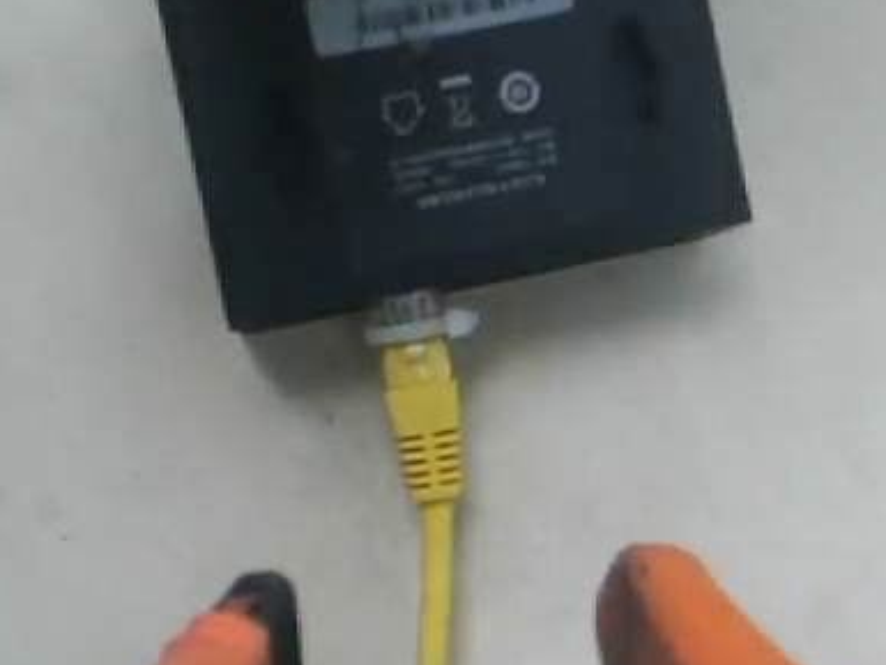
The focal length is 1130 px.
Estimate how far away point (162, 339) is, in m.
0.186
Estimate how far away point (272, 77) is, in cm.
17.0
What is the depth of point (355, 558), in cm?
18.9
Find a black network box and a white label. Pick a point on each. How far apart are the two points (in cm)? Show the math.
Black network box: at (466, 106), depth ~ 17.2 cm
White label: at (445, 3), depth ~ 17.2 cm
Difference across the image ~ 1.6 cm
Depth difference = 17.2 - 17.2 = 0.0 cm
Total distance = sqrt(difference across the image**2 + depth difference**2) = sqrt(1.6**2 + 0.0**2) = 1.6 cm
